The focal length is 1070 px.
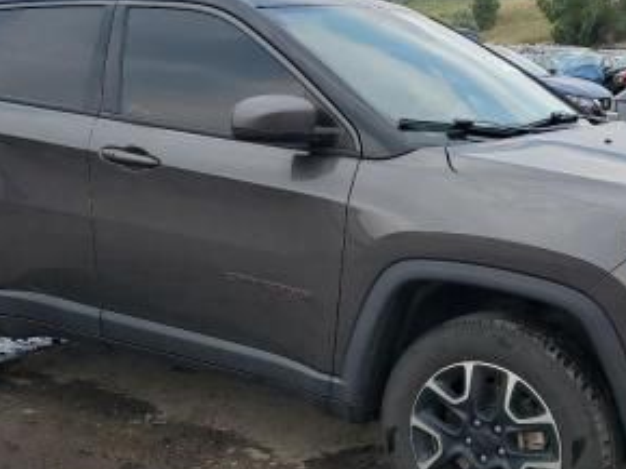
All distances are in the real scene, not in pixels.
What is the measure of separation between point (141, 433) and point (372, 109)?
1.71 meters

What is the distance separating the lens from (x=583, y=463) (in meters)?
3.06

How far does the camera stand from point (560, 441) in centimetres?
309

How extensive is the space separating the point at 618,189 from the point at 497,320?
53 centimetres

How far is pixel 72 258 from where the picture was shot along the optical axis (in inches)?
165

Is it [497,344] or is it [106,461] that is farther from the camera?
[106,461]

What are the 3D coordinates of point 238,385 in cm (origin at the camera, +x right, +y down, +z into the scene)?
(-34, 69, 488)

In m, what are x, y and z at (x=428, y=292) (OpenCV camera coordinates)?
(0.37, 0.19, 3.40)

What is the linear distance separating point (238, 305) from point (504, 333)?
993mm

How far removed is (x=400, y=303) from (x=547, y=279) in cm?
52

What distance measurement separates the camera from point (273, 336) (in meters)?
3.65

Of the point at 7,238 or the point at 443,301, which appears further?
the point at 7,238

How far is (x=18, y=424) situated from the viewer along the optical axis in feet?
14.6

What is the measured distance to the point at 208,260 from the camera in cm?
376

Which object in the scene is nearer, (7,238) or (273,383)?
(273,383)

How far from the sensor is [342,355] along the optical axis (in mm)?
3486

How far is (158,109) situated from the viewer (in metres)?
3.97

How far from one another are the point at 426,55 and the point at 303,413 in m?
1.58

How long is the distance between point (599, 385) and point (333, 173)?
1.07 metres

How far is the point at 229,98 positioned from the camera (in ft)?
12.5

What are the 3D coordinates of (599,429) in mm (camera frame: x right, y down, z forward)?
(829, 563, 3051)
